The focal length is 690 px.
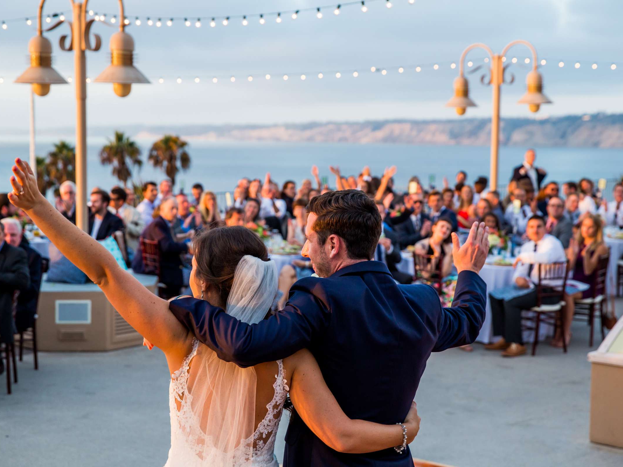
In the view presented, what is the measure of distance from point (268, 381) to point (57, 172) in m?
27.3

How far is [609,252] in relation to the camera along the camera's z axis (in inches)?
319

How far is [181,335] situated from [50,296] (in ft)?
15.9

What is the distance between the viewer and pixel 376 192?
866 centimetres

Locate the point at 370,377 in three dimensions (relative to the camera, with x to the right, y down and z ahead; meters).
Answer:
(0.14, 0.35, 1.69)

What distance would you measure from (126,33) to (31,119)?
17.9m

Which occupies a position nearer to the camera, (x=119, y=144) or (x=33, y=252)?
(x=33, y=252)

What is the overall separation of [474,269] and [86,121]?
16.8 ft

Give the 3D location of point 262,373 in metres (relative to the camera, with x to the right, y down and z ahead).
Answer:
(-0.13, 0.36, 1.76)

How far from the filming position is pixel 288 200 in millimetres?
11948

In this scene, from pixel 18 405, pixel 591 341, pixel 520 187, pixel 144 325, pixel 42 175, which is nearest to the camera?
pixel 144 325

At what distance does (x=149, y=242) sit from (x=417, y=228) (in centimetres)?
378

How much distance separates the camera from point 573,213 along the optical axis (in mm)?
9970

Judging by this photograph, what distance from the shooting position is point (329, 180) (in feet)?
174

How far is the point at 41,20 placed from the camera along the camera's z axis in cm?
607

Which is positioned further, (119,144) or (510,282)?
(119,144)

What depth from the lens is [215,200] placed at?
29.4 ft

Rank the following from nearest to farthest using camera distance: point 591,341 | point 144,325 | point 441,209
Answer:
point 144,325
point 591,341
point 441,209

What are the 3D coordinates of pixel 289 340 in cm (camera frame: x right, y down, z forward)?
(-5, 24, 155)

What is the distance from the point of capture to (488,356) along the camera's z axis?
6.41m

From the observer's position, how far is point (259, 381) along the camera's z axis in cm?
179

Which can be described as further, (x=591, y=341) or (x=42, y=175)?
(x=42, y=175)

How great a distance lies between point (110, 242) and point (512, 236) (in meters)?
5.16
